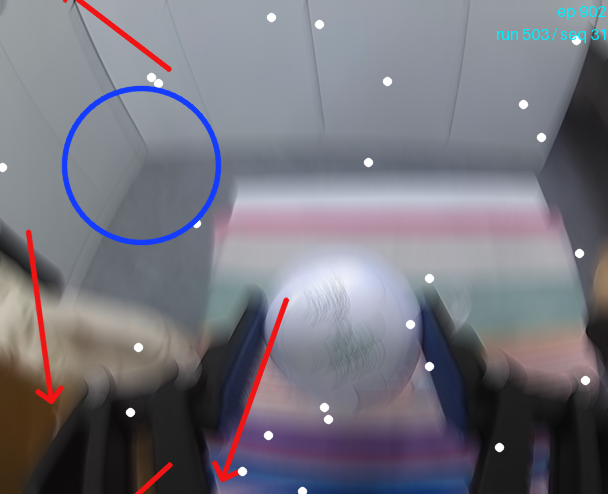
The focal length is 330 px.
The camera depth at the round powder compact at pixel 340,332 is 11 cm.
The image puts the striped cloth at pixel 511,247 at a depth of 42 cm.
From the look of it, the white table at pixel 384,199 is 51 cm from the camera.
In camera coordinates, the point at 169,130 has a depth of 130 cm.
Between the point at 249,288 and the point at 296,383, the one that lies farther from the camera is the point at 249,288.
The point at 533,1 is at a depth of 55 cm.
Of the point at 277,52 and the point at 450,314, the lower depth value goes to the point at 450,314.
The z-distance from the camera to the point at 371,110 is 106 cm.
